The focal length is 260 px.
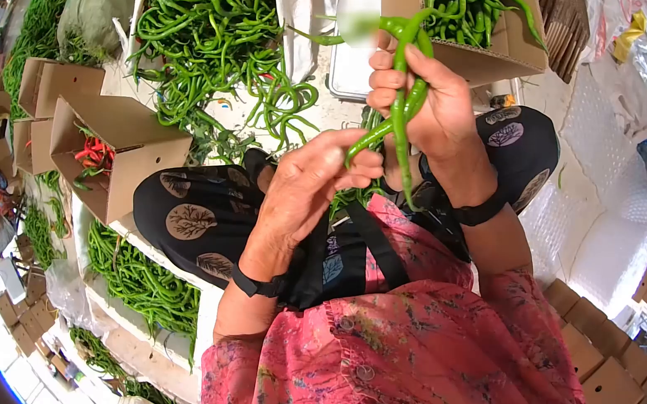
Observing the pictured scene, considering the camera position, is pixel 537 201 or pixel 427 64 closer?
pixel 427 64

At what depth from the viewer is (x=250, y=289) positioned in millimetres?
285

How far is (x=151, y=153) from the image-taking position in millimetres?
508

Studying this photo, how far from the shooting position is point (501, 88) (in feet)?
1.90

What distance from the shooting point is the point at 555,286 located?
77.1 cm

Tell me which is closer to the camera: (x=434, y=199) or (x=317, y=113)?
(x=434, y=199)

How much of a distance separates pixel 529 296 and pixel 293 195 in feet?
0.95

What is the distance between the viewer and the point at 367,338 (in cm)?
23.0

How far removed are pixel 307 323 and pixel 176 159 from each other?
2.005 ft

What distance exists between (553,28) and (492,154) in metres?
0.48

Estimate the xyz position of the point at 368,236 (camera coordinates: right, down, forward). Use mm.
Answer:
(67, 53, 382)

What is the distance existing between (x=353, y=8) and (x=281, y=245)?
1.864ft

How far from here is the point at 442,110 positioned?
198mm

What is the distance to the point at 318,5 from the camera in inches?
21.32

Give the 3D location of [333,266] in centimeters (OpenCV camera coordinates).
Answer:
(1.4, 9.6, 37.0)

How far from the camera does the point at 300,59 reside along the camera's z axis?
22.72 inches

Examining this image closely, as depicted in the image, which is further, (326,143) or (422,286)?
(422,286)

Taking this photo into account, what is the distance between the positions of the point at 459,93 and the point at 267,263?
0.855 feet

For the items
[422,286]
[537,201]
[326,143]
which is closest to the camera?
[326,143]

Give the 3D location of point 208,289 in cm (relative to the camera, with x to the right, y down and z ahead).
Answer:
(-27.9, 21.6, 55.0)

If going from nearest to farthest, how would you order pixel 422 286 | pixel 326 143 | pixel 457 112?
pixel 457 112, pixel 326 143, pixel 422 286

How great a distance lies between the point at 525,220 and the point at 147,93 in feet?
4.16

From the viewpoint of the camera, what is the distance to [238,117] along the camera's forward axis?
66.4 centimetres
